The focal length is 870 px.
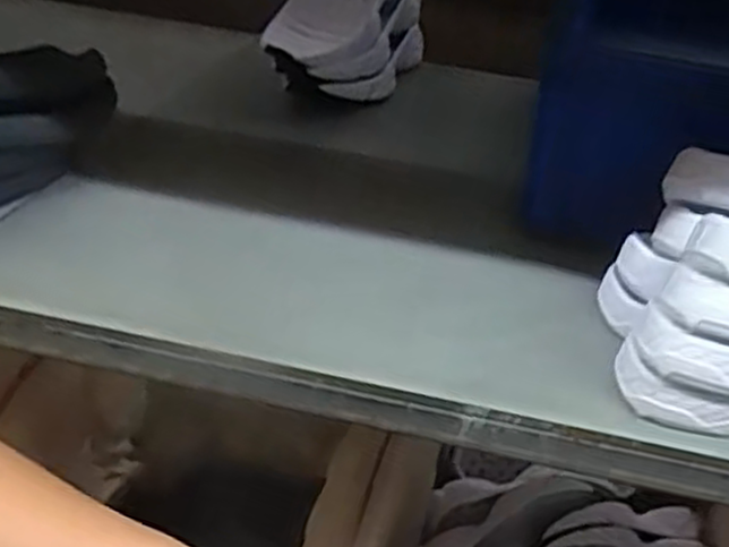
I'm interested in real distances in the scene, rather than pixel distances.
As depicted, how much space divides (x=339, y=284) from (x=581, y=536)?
0.56 m

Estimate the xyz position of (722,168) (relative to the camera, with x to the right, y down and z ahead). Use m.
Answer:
(0.242, -0.071, 0.570)

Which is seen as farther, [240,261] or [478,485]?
[478,485]

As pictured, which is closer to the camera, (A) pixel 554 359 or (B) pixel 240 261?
(A) pixel 554 359

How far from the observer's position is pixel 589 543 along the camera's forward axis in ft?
3.44

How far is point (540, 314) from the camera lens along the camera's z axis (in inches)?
26.17

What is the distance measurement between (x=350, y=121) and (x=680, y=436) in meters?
0.54

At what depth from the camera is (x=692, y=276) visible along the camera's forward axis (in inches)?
20.24

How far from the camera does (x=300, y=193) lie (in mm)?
865

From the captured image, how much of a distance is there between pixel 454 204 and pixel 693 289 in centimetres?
33.3

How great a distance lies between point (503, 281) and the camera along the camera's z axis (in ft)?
2.31

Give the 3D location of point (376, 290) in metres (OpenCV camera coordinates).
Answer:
(0.012, 0.014, 0.681)

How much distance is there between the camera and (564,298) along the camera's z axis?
68.0cm

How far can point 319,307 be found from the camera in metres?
0.66

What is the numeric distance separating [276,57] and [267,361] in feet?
1.53

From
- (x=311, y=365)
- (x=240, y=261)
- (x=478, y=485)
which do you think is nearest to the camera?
(x=311, y=365)

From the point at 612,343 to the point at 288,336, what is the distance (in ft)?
0.78

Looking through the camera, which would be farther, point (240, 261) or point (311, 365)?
point (240, 261)

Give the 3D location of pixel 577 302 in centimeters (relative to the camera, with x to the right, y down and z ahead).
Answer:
(16.9, 2.3, 67.2)

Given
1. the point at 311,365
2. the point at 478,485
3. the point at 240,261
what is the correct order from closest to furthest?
the point at 311,365 → the point at 240,261 → the point at 478,485

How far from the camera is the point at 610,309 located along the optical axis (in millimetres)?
630

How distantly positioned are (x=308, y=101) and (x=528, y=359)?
462 millimetres

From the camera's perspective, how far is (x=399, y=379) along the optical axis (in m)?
0.58
